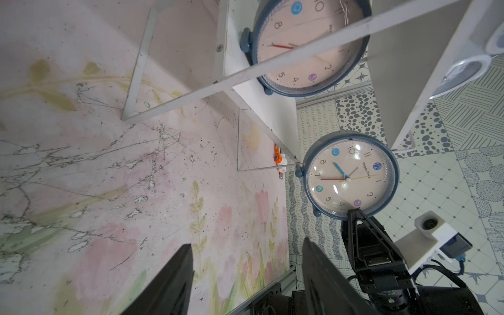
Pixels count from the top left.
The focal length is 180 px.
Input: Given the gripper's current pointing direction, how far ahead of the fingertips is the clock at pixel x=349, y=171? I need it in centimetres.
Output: around 15 centimetres
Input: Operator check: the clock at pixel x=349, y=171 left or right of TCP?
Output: right
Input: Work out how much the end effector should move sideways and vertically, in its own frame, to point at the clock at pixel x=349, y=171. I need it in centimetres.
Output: 14 centimetres to the right; 5 centimetres down
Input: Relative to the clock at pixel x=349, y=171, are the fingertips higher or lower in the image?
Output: lower
